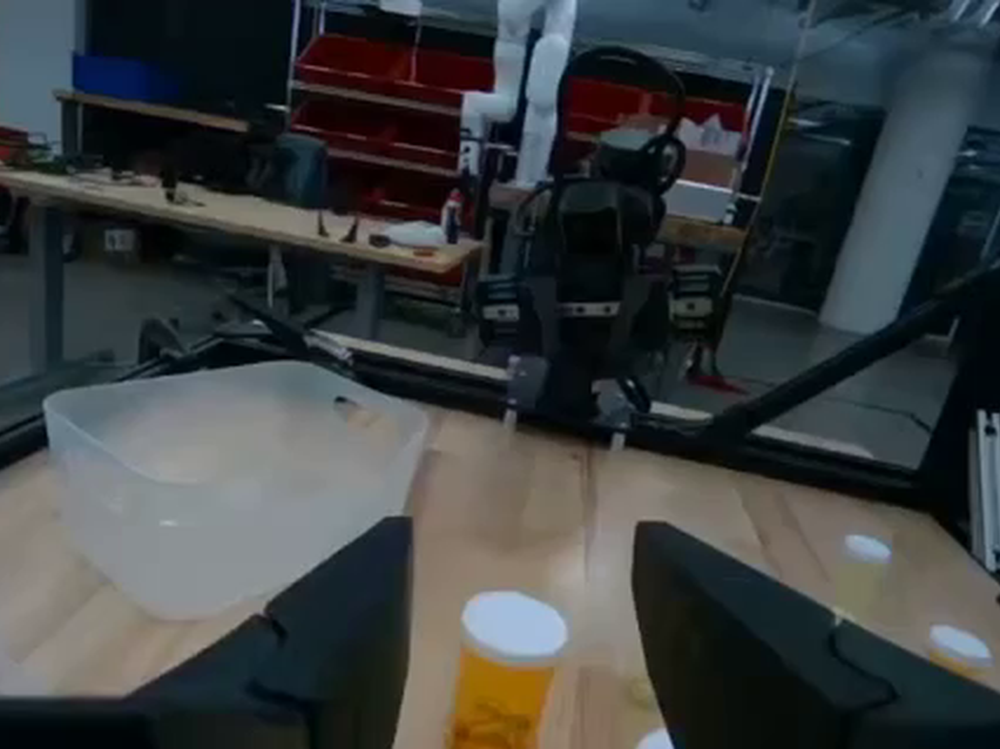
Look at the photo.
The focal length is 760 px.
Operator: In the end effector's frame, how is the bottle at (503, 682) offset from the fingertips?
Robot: 0.5 cm right; 14.9 cm down; 16.2 cm forward.
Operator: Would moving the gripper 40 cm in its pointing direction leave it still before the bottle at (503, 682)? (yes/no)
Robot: No.
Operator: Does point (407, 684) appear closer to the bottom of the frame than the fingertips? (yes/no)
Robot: Yes.
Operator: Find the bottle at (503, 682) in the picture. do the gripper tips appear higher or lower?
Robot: Higher.
